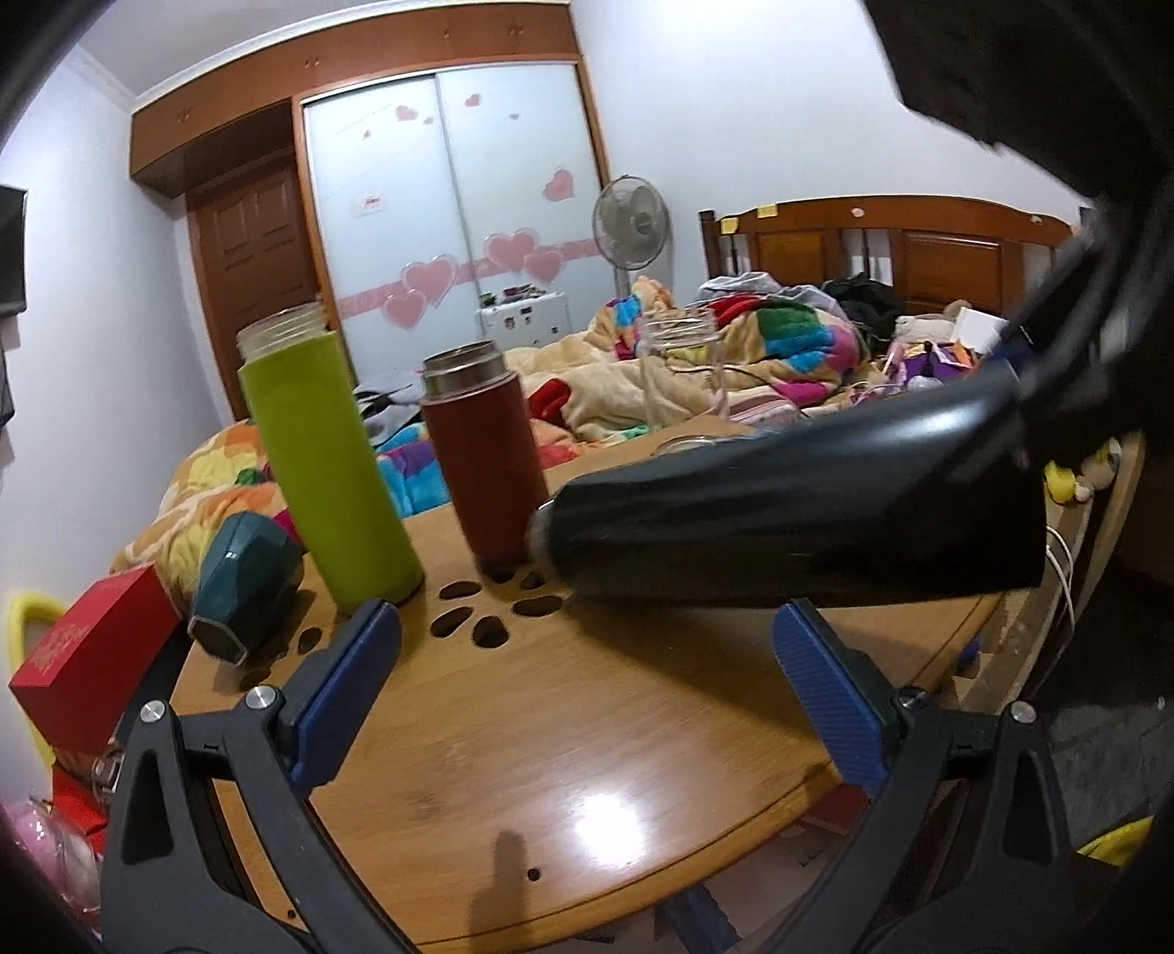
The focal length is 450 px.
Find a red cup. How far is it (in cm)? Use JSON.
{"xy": [485, 448], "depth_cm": 23.9}
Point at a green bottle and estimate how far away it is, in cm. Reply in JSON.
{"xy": [323, 456], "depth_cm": 20.9}
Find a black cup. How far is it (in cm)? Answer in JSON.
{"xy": [793, 507], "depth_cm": 12.5}
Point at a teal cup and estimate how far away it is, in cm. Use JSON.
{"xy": [243, 580], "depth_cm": 21.1}
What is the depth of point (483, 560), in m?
0.273
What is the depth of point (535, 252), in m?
2.107
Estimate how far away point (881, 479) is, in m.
0.104
